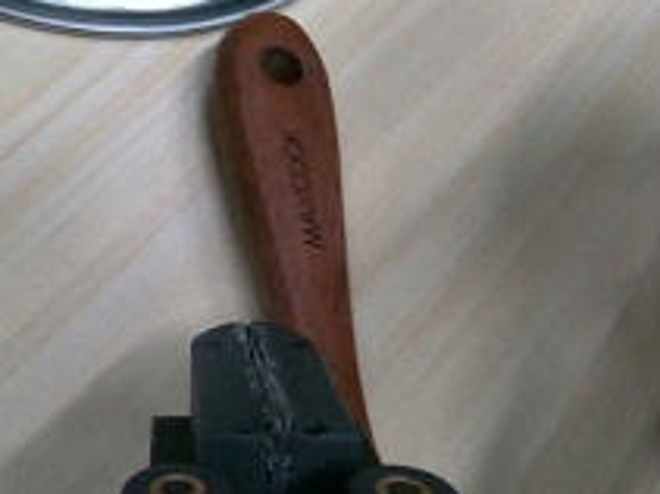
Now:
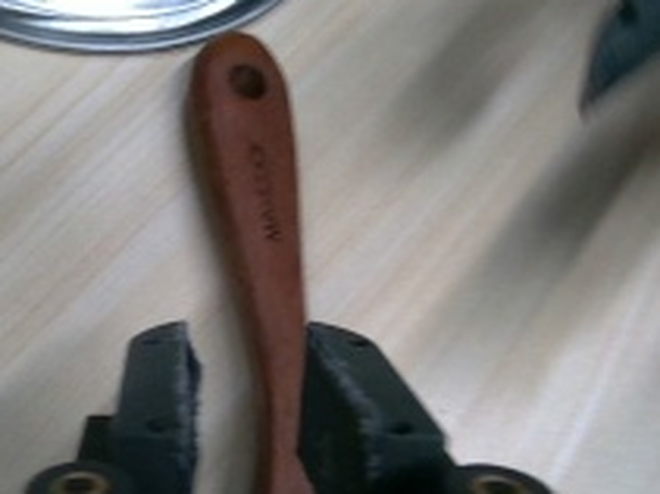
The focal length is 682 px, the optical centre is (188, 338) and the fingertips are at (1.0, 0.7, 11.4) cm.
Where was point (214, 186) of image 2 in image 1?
[243, 183]
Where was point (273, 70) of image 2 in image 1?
[311, 54]
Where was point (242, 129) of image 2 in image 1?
[276, 118]
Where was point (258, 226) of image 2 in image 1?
[295, 229]
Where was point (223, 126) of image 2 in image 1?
[254, 115]
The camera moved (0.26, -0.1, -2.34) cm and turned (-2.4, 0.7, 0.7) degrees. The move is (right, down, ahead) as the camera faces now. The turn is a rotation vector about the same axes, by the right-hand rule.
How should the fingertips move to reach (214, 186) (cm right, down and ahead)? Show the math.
Same point in image 1: (243, 183)
Lens distortion: small
Corrected for the turn = (243, 183) rotated by (2.4, -0.7, -0.7) degrees = (233, 152)
Disparity in y = 152 - 186 = -34 px
Pixels from centre = 152 - 338 = -186 px
Depth = (focal length * move down - pixels from centre * move ahead) / disparity = (682 * (-0.1) - (-186) * (-2.34)) / (-34) = (-68.2 - 435.24) / (-34) = -503.44 / (-34) = 14.8 cm
Right of the camera = (x - centre x) * depth / focal length = (214 - 188) * 14.8 / 682 = 0.6 cm
Down from the camera = (y - centre y) * depth / focal length = (186 - 338) * 14.8 / 682 = -3.3 cm
From the fingertips = (right, down, depth) - fingertips = (0.6, -3.3, 14.8) - (1.0, 0.7, 11.4) = (-0.4, -4.0, 3.4) cm
Between the fingers? no
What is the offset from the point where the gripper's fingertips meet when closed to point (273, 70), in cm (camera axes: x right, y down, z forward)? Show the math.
Same point in image 1: (311, 54)
Lens distortion: small
Corrected for the turn = (311, 54) rotated by (2.4, -0.7, -0.7) degrees = (301, 19)
Disparity in y = 19 - 70 = -51 px
Pixels from centre = 19 - 338 = -319 px
Depth = (focal length * move down - pixels from centre * move ahead) / disparity = (682 * (-0.1) - (-319) * (-2.34)) / (-51) = (-68.2 - 746.46) / (-51) = -814.66 / (-51) = 16.0 cm
Right of the camera = (x - centre x) * depth / focal length = (273 - 188) * 16.0 / 682 = 2.0 cm
Down from the camera = (y - centre y) * depth / focal length = (70 - 338) * 16.0 / 682 = -6.3 cm
From the fingertips = (right, down, depth) - fingertips = (2.0, -6.3, 16.0) - (1.0, 0.7, 11.4) = (1.0, -7.0, 4.6) cm
Between the fingers? no
